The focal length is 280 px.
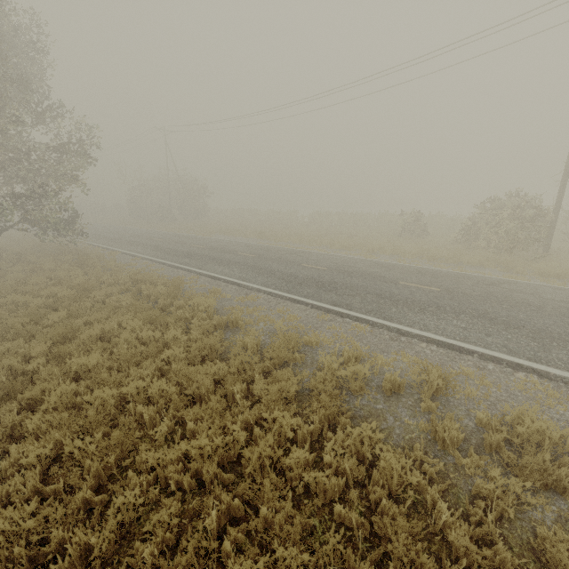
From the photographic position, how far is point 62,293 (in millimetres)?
11008

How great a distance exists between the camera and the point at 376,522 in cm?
351

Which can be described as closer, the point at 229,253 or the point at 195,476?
the point at 195,476

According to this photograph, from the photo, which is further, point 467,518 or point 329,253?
point 329,253

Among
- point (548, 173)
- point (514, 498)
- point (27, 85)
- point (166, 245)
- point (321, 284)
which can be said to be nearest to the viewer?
point (514, 498)

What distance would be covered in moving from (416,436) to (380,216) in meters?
27.3

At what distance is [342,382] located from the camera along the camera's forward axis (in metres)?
5.78

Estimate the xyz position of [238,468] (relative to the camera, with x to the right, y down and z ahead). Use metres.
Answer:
(-0.72, 2.89, 4.46)

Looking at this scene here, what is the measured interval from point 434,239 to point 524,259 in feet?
17.3

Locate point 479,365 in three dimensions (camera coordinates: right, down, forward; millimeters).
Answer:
(4472, 1864, 6520)

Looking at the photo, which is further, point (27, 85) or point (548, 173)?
point (548, 173)

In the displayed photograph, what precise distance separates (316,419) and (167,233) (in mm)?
26802

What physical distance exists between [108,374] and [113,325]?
292 cm

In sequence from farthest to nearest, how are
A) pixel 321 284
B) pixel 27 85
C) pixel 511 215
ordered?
pixel 511 215 > pixel 27 85 > pixel 321 284

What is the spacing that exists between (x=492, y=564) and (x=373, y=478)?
4.56ft

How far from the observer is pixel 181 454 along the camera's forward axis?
177 inches

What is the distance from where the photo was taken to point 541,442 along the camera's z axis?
4113 millimetres

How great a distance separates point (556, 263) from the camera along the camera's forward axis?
13180mm

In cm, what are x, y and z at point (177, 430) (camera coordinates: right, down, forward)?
(-196, 267, 520)

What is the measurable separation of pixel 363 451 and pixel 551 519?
7.65 feet

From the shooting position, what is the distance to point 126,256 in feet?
61.7

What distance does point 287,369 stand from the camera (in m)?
6.11
